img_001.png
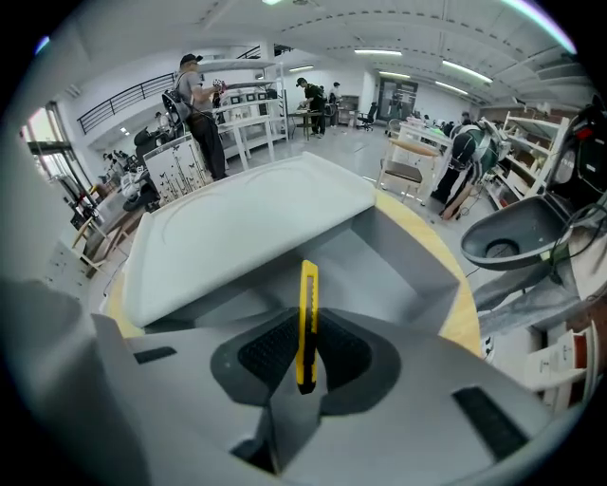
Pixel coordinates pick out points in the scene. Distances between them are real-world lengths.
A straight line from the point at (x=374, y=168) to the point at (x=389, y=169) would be 1.24m long.
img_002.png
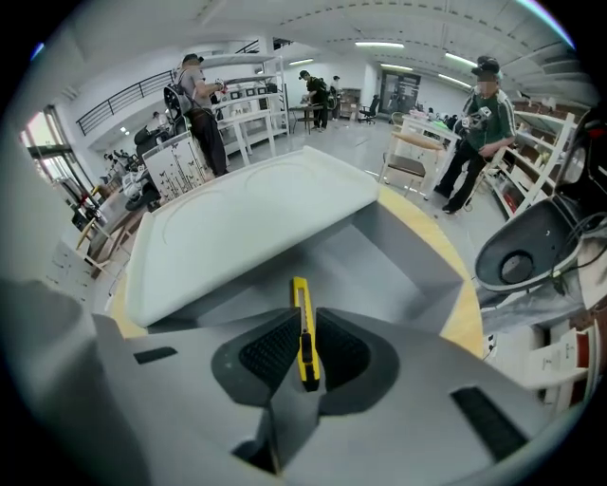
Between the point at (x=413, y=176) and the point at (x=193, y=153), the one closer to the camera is the point at (x=193, y=153).
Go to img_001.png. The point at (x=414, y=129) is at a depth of 0.99m.
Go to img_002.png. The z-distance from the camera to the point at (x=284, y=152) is 2.39m.
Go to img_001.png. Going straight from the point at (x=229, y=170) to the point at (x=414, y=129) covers 2.68m.
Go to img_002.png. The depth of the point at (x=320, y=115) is 3.12m.
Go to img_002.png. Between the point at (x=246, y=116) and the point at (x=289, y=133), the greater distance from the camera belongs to the point at (x=289, y=133).
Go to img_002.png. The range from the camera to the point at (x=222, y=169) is 1.68m.
